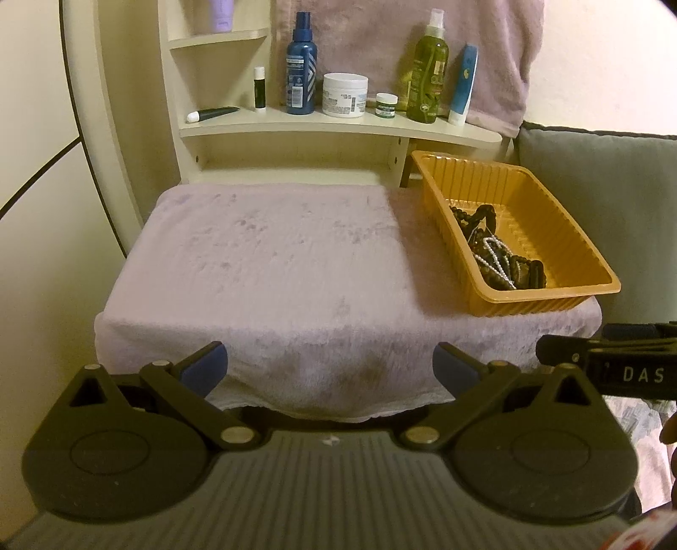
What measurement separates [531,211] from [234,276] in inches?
16.31

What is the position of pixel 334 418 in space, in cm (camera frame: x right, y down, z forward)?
(0.4, 17.7, 34.6)

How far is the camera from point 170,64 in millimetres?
297

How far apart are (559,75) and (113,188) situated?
0.88 metres

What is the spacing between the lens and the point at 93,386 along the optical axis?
0.07 meters

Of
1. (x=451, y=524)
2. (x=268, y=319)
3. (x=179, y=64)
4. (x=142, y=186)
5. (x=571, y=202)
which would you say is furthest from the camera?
(x=142, y=186)

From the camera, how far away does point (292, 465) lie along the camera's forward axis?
50mm

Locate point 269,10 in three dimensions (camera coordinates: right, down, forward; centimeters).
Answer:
(-8.7, -36.3, 32.6)

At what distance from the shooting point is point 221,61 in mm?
375

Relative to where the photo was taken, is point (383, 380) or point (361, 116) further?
point (361, 116)

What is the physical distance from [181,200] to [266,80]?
0.711 ft

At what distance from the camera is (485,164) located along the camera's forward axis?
0.41 metres

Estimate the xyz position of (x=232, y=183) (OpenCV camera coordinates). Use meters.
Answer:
(-0.150, -0.129, 0.447)

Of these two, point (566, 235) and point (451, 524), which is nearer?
point (451, 524)

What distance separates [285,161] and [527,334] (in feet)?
1.43

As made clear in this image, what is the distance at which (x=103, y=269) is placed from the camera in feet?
1.62

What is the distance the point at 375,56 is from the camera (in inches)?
14.85

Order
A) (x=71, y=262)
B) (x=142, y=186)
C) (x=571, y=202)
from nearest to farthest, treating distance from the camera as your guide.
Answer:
(x=571, y=202) < (x=71, y=262) < (x=142, y=186)

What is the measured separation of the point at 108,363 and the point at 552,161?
67.5 centimetres

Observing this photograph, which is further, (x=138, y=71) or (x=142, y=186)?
(x=142, y=186)

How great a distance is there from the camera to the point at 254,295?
300 millimetres

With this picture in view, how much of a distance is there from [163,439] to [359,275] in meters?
0.28

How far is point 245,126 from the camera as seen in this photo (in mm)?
375
